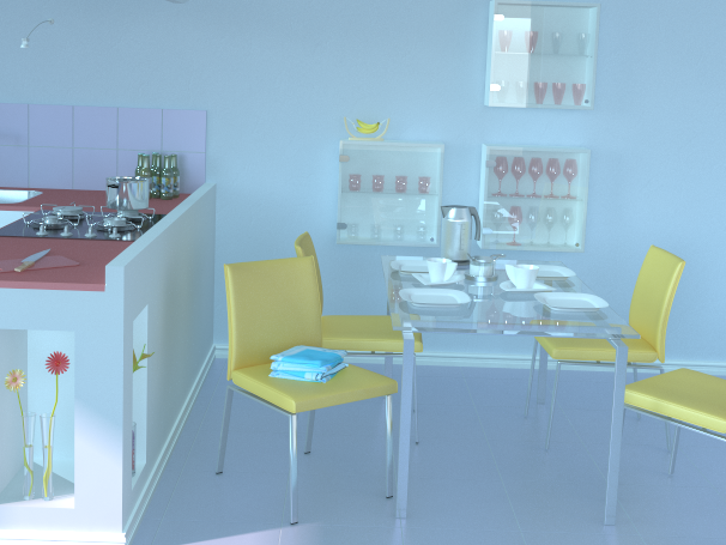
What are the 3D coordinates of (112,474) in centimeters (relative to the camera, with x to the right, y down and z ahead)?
(-68, 54, 290)

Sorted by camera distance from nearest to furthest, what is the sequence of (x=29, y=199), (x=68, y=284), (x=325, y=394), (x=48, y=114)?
(x=68, y=284) < (x=325, y=394) < (x=29, y=199) < (x=48, y=114)

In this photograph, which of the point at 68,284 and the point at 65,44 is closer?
the point at 68,284

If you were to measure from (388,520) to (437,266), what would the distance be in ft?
3.03

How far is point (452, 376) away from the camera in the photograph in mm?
4720

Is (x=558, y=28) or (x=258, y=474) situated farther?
(x=558, y=28)

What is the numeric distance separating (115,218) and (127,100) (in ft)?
3.71

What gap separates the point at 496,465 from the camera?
12.2ft

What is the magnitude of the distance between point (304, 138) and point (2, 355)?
2060 mm

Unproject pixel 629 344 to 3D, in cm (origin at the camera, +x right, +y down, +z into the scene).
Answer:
(97, 26, 390)

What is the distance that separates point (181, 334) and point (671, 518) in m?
1.78

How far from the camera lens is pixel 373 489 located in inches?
136

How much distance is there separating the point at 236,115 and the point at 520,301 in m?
1.75

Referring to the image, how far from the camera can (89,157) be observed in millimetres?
4673

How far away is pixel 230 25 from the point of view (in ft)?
15.0

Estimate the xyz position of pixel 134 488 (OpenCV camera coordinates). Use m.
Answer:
(-0.66, 0.62, 3.09)

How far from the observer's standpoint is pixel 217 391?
4.39m

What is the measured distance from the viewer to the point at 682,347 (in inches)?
193

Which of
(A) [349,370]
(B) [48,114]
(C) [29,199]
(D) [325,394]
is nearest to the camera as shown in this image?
(D) [325,394]

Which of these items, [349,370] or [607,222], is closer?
[349,370]

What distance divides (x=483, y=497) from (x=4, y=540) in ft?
4.74

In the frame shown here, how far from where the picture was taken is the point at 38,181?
15.4 ft

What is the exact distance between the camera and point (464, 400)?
4.39 metres
